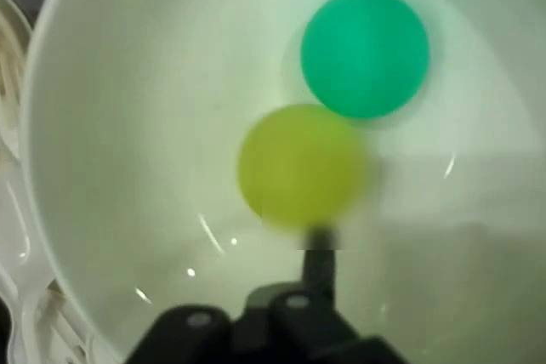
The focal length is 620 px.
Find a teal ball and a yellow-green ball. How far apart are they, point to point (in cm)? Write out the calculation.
Teal ball: at (365, 54), depth: about 20.8 cm
Yellow-green ball: at (301, 166), depth: about 22.4 cm
Offset in the image plane: about 4.3 cm
Depth offset = 22.4 - 20.8 = 1.6 cm
Straight-line distance = sqrt(offset in the image plane^2 + depth offset^2) = sqrt(4.3^2 + 1.6^2) = 4.6 cm
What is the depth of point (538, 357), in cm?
19.1
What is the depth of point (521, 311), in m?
0.21
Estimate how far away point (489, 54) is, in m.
0.21
